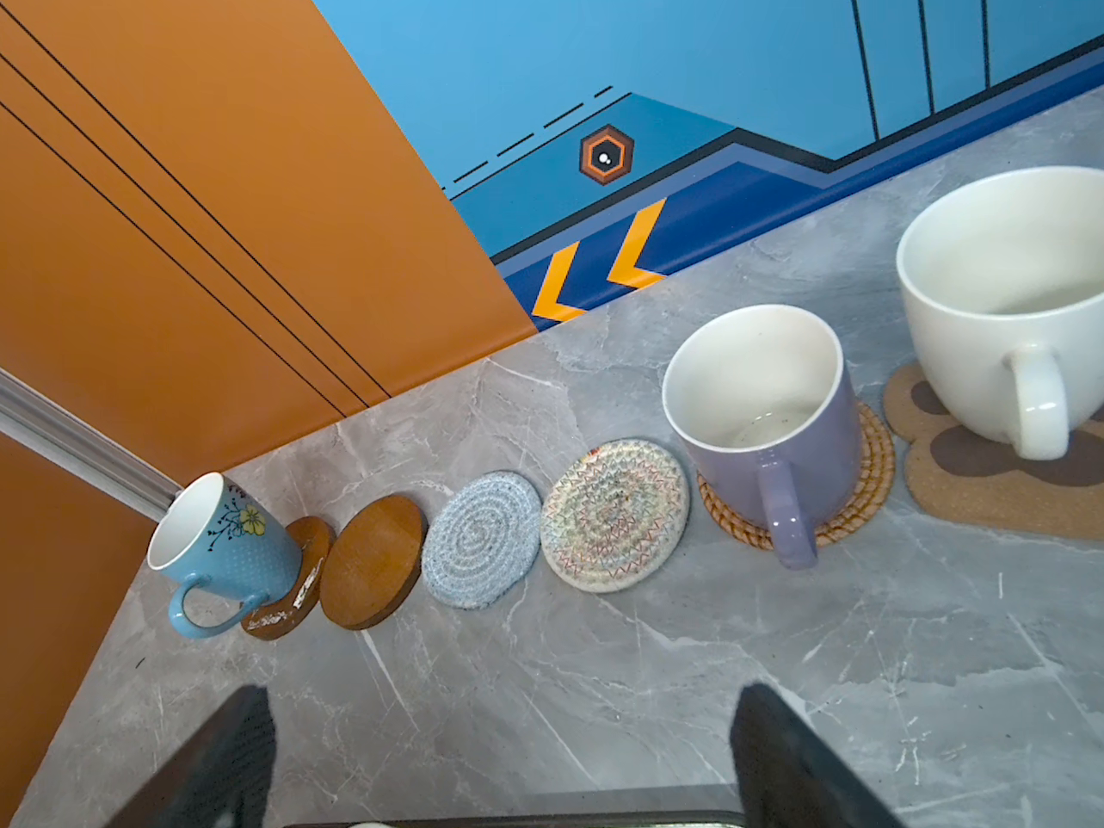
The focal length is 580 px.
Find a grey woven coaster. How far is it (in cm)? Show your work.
Position in the image: (481, 545)
Edges: (432, 593), (535, 490)
Span in the image = √((535 − 432)² + (593 − 490)²) = 146 px
Physical span ≈ 10.5 cm
Distance = focal length × physical span ÷ span in the image = 580 × 10.5 ÷ 146 = 41.7 cm
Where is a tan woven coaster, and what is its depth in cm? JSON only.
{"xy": [877, 473], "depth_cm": 31.3}
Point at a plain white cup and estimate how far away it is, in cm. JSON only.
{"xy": [1026, 262], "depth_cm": 26.8}
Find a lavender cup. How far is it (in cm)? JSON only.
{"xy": [756, 384], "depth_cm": 33.6}
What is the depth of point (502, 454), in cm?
49.4
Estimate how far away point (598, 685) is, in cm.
33.2
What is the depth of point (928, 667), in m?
0.258
